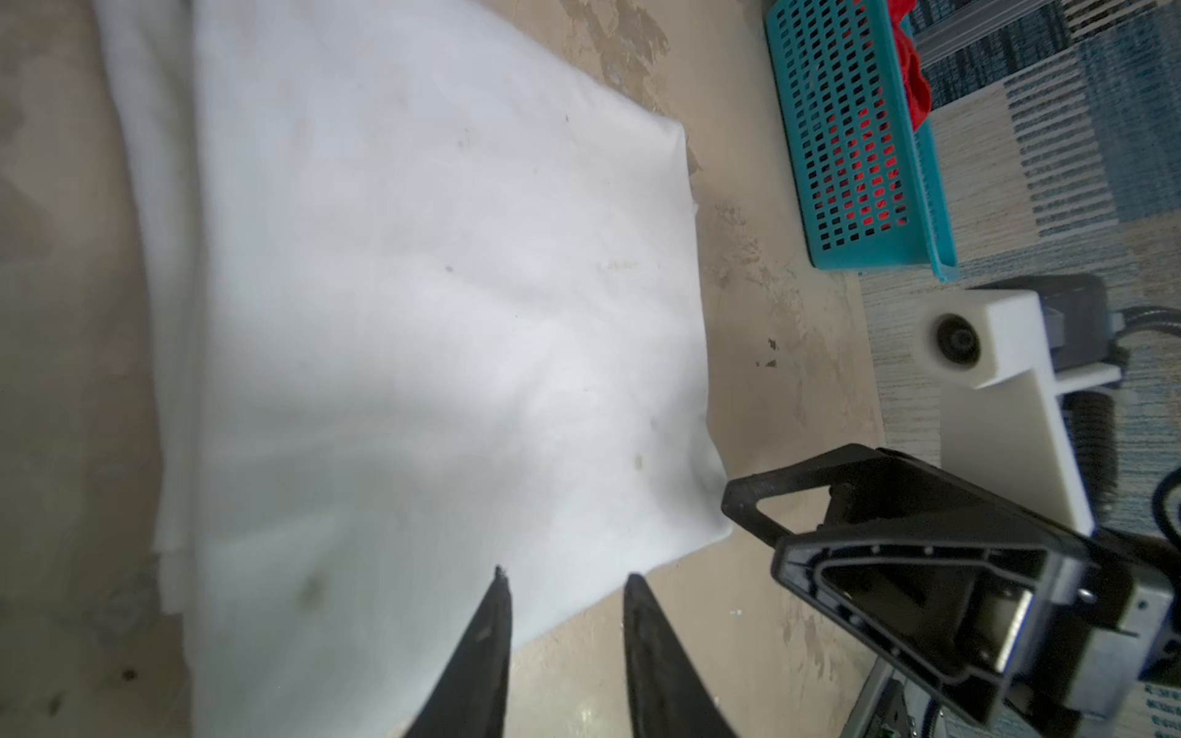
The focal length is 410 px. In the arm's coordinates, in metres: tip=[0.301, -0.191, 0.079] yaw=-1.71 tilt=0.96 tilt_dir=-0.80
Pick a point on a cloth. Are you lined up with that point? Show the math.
Cloth: at (428, 331)
Spot straight below the gripper: (467, 563)
Error right in the image ≈ -0.021 m
Error up in the image ≈ 0.063 m
Image right, in the arm's axes = (cos(yaw), sin(yaw)) = (cos(-1.71), sin(-1.71)) = (-0.139, -0.990)
Image up, in the arm's axes = (-sin(yaw), cos(yaw)) = (0.990, -0.139)
Move = error right × image right + error up × image up = -0.021 × (-0.139, -0.990) + 0.063 × (0.990, -0.139) = (0.065, 0.012) m
Target = tip + move = (0.301, -0.191) + (0.065, 0.012) = (0.366, -0.179) m
Distance to move = √(0.065² + 0.012²) = 0.066 m
Lined up (within 0.02 m)? 0.066 ≥ 0.02, so no
